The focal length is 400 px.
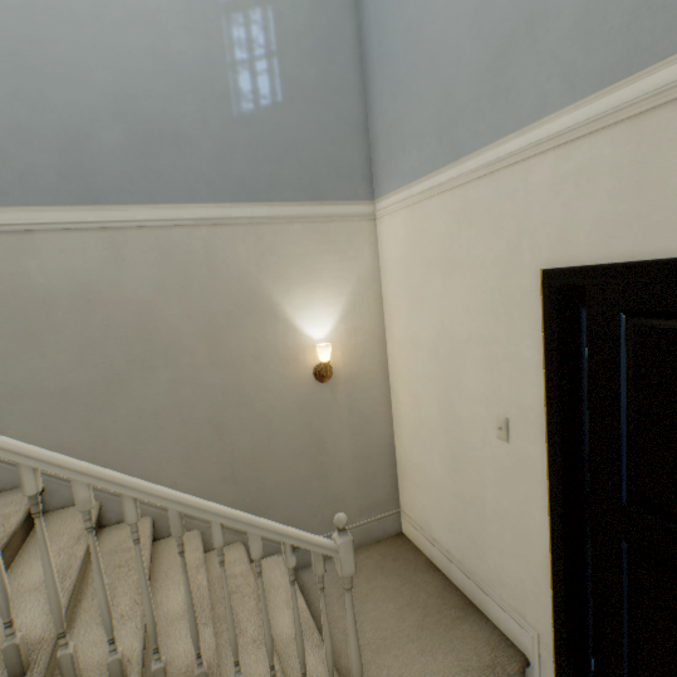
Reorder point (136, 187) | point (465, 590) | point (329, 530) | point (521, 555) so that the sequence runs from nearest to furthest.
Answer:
point (521, 555) → point (136, 187) → point (465, 590) → point (329, 530)

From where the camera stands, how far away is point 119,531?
92.3 inches

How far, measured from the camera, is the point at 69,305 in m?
2.25

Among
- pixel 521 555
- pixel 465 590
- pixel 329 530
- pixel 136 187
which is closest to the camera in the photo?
pixel 521 555

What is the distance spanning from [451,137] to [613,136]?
880 mm

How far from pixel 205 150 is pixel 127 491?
200 cm

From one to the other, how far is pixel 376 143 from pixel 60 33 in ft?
6.14

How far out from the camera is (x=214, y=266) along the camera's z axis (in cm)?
252

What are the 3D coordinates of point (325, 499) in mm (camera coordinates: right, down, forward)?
(-92, 1182, 2961)

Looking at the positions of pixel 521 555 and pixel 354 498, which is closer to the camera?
pixel 521 555

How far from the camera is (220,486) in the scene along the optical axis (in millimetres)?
2656

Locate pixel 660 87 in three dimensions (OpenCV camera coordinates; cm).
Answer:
(98, -77, 122)

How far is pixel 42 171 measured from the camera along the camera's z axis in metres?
2.15

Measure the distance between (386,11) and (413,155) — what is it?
92 cm

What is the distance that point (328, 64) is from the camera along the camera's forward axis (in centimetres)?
269

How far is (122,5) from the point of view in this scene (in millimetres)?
2220

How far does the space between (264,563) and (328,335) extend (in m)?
1.62

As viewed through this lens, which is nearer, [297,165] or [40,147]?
[40,147]

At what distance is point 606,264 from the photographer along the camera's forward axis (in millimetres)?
1423

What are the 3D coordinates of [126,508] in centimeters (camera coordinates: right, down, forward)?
(-70, 56, 134)

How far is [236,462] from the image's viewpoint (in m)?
2.68

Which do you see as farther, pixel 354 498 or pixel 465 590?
pixel 354 498

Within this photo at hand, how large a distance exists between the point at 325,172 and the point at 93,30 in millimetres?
1471
